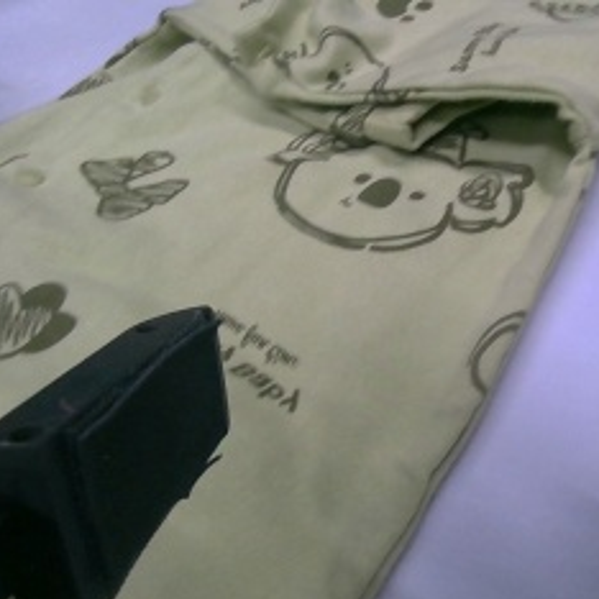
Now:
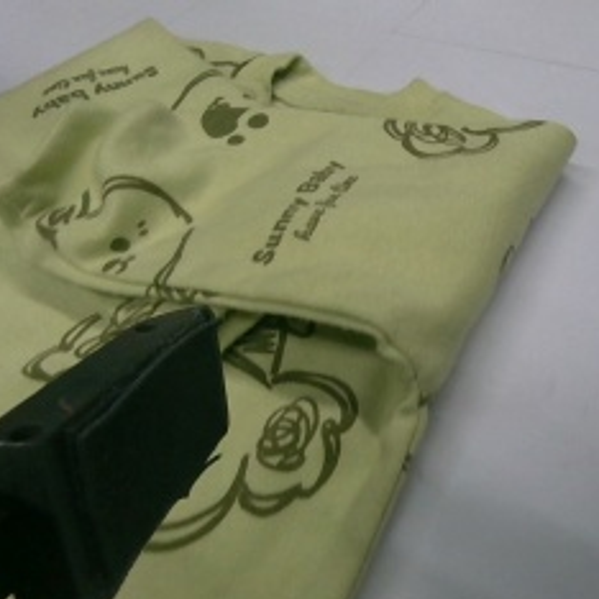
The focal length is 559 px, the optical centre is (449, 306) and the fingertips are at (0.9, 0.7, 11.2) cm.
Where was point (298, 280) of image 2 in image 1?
[492, 74]
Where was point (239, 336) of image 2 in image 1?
[431, 137]
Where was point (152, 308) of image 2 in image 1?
[367, 111]
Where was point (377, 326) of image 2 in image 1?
[561, 95]
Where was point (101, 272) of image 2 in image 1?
[324, 91]
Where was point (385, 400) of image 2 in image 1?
[555, 169]
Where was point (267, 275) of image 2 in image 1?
[466, 75]
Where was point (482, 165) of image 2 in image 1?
out of view
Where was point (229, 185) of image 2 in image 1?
[409, 43]
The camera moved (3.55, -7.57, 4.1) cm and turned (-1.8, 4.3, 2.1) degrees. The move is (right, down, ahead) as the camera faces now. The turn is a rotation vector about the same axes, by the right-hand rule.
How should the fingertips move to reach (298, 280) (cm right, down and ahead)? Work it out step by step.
In image 1: (492, 74)
Lens distortion: small
Corrected for the turn = (492, 74) rotated by (1.8, -4.3, -2.1) degrees = (441, 53)
Parallax in y = 53 − 280 = -227 px
Pixels from centre = 53 − 306 = -253 px
Depth = (focal length × move down − pixels from centre × move ahead) ÷ parallax = (559 × (-7.57) − (-253) × 4.1) ÷ (-227) = (-4231.63 − (-1037.3)) ÷ (-227) = -3194.33 ÷ (-227) = 14.1 cm
Right of the camera = (x − centre x) × depth ÷ focal length = (298 − 449) × 14.1 ÷ 559 = -3.8 cm
Down from the camera = (y − centre y) × depth ÷ focal length = (280 − 306) × 14.1 ÷ 559 = -0.7 cm
Offset = (right, down, depth) − fingertips = (-3.8, -0.7, 14.1) − (0.9, 0.7, 11.2) = (-4.7, -1.4, 2.9) cm
If I closed now, would that point be between the fingertips? no
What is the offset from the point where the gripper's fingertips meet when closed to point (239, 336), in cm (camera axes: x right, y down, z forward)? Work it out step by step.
In image 1: (431, 137)
Lens distortion: small
Corrected for the turn = (431, 137) rotated by (1.8, -4.3, -2.1) degrees = (382, 118)
Parallax in y = 118 − 336 = -218 px
Pixels from centre = 118 − 306 = -188 px
Depth = (focal length × move down − pixels from centre × move ahead) ÷ parallax = (559 × (-7.57) − (-188) × 4.1) ÷ (-218) = (-4231.63 − (-770.8)) ÷ (-218) = -3460.83 ÷ (-218) = 15.9 cm
Right of the camera = (x − centre x) × depth ÷ focal length = (239 − 449) × 15.9 ÷ 559 = -6.0 cm
Down from the camera = (y − centre y) × depth ÷ focal length = (336 − 306) × 15.9 ÷ 559 = 0.9 cm
Offset = (right, down, depth) − fingertips = (-6.0, 0.9, 15.9) − (0.9, 0.7, 11.2) = (-6.9, 0.2, 4.7) cm
If I closed now, would that point be between the fingertips? no
